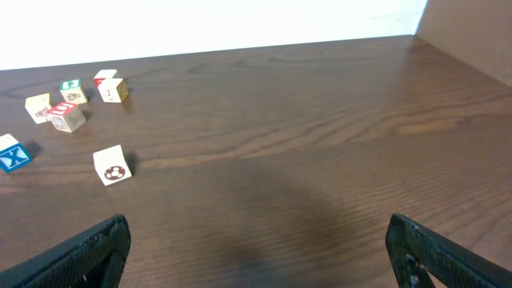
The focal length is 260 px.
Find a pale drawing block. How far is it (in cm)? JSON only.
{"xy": [38, 106], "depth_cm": 37.3}
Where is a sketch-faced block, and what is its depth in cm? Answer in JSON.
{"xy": [65, 114], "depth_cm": 35.6}
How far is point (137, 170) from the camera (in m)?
0.317
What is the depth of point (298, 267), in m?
0.230
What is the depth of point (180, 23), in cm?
52.3
